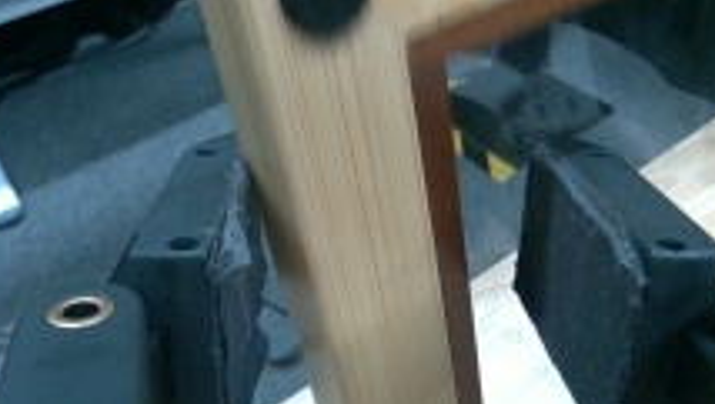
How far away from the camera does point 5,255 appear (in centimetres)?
141.6

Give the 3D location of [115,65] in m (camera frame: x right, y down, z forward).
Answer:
(-0.659, -0.372, 1.951)

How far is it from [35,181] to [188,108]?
0.398 m

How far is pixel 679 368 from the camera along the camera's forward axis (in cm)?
8.1

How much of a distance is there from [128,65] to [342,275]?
1.988m

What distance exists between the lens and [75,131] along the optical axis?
5.673ft

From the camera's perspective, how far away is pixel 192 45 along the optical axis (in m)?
2.004

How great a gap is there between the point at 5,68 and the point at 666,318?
2.094 m

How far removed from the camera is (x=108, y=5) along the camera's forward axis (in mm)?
2025

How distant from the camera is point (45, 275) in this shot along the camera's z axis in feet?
4.488

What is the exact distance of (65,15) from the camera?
76.93 inches

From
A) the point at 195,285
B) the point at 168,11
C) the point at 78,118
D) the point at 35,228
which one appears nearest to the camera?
the point at 195,285

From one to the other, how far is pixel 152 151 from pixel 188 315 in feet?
5.372

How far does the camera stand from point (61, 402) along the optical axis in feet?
0.196

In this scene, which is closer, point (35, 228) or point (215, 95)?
point (35, 228)

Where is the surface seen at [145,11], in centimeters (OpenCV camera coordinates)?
(-62.3, -55.8, 210.7)
